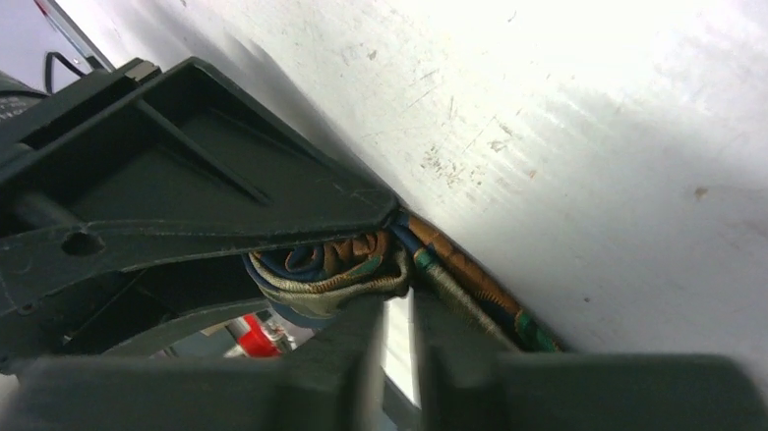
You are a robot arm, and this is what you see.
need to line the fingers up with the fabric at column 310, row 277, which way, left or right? left
